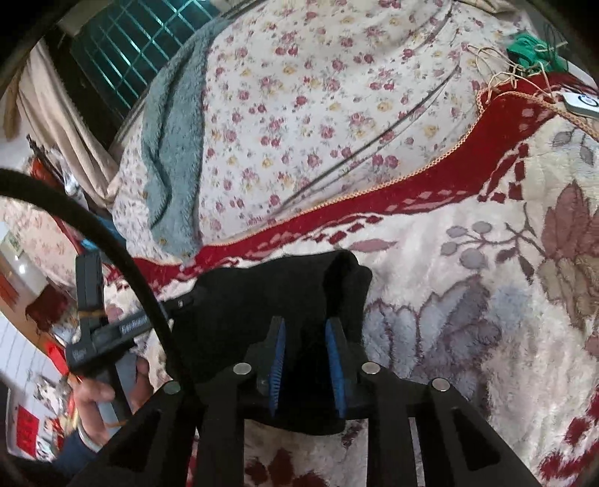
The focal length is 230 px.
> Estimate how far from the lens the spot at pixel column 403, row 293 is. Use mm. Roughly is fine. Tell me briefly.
Around 198 millimetres.
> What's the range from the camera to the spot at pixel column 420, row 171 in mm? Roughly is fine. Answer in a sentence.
I'd estimate 348 millimetres.
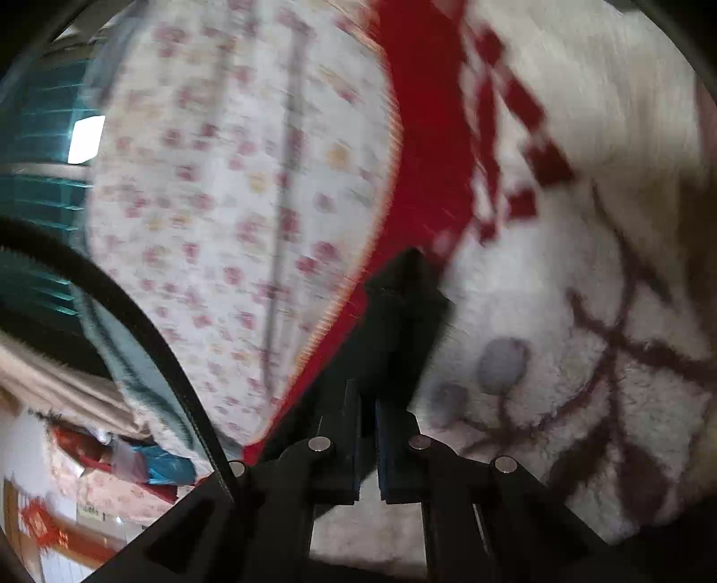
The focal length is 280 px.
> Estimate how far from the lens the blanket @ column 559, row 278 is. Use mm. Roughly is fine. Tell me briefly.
Around 87 millimetres.
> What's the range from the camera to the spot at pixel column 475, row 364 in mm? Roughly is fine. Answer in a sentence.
I'd estimate 109 millimetres.
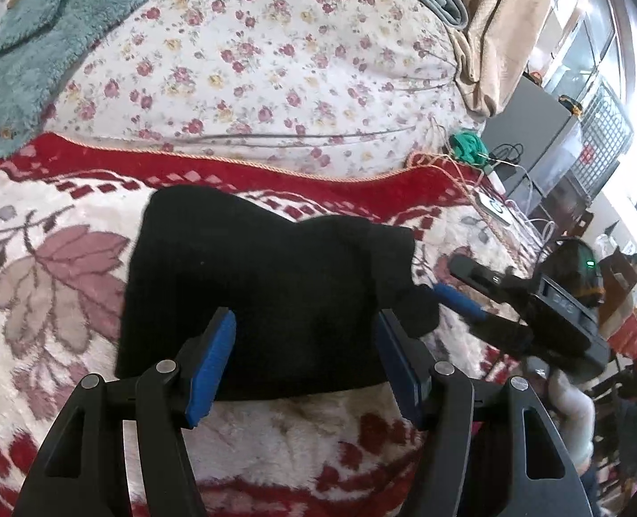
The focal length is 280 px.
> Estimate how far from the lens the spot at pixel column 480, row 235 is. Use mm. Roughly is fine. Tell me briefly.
Around 452 millimetres.
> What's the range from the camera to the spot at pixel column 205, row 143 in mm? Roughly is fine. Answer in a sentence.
I'd estimate 386 millimetres.
